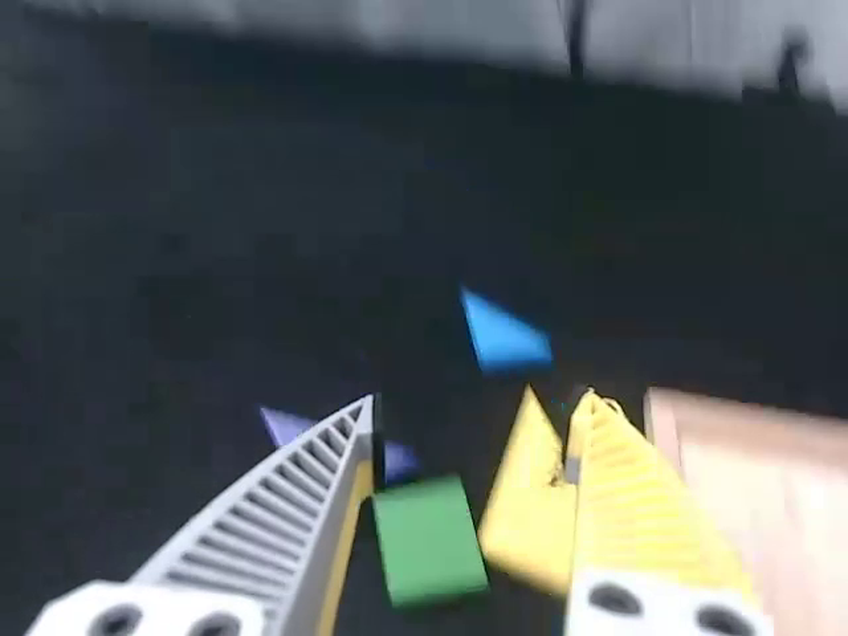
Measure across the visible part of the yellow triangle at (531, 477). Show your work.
Physical span ≈ 7.8 cm
Edge pixels: (522, 579), (538, 401)
Span in pixels = √((538 - 522)² + (579 - 401)²) = 179 px
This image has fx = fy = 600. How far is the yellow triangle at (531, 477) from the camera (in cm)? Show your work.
Distance = focal length × physical span / span in pixels = 600 × 7.8 / 179 = 26.1 cm
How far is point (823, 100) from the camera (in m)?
0.46
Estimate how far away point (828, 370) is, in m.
0.29
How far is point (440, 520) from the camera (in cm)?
23.0
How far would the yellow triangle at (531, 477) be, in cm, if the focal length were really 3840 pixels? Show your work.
Distance = focal length × physical span / span in pixels = 3840 × 7.8 / 179 = 167.3 cm
